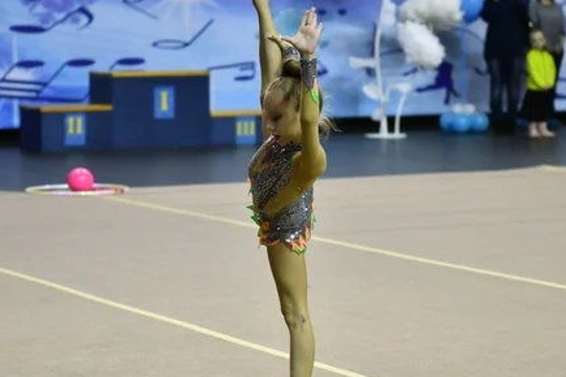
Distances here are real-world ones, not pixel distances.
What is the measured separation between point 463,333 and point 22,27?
11.2 m

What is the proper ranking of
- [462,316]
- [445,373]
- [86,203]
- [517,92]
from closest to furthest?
1. [445,373]
2. [462,316]
3. [86,203]
4. [517,92]

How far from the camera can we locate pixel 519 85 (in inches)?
738

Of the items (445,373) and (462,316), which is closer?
(445,373)

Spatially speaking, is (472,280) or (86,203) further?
(86,203)

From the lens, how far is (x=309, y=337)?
4994 millimetres

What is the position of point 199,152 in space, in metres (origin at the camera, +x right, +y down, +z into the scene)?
(-0.90, -0.39, 16.06)

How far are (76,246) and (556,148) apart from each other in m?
8.39

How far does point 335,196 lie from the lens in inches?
470

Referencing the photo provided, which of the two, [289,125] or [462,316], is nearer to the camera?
[289,125]

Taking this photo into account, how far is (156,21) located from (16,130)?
2105 mm

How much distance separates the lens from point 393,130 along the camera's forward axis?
64.0 feet

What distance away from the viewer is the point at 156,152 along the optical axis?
1602cm

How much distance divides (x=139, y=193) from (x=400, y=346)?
237 inches

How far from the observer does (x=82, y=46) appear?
56.6 feet

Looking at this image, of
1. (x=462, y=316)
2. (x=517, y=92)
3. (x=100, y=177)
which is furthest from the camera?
(x=517, y=92)

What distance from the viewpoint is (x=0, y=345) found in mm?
6404

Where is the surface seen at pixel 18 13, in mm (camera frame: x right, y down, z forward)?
(-2981, -1975, 16840)

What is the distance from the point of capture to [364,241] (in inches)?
373

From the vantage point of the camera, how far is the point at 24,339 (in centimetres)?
650

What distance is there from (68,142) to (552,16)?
6.07 m

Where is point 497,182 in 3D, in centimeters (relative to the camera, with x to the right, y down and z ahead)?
(186, -5, 1286)

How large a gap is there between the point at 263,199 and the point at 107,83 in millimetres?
11569
